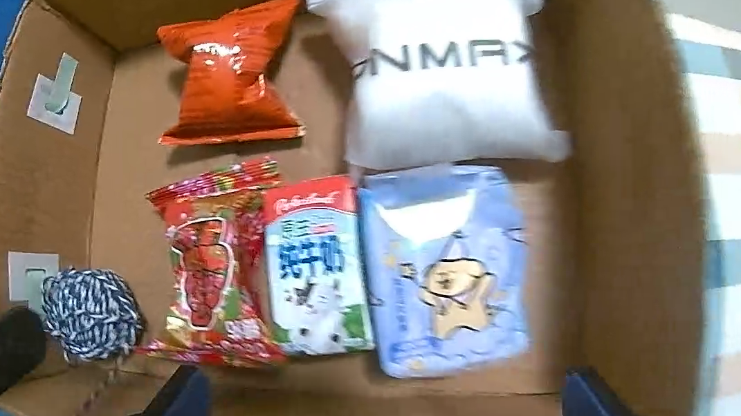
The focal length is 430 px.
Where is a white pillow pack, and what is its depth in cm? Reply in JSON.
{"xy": [445, 70], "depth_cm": 17.6}
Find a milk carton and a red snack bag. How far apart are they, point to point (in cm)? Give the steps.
Milk carton: at (315, 269), depth ~ 20.6 cm
Red snack bag: at (212, 269), depth ~ 19.9 cm
Gap in the image plane ~ 5.1 cm
Depth gap = 20.6 - 19.9 = 0.7 cm
Total distance = sqrt(gap in the image plane**2 + depth gap**2) = sqrt(5.1**2 + 0.7**2) = 5.1 cm
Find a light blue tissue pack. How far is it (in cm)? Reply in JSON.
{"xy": [445, 269], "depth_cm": 20.0}
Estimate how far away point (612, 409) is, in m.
0.084
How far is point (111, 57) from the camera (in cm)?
25.7
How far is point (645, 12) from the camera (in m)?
0.132
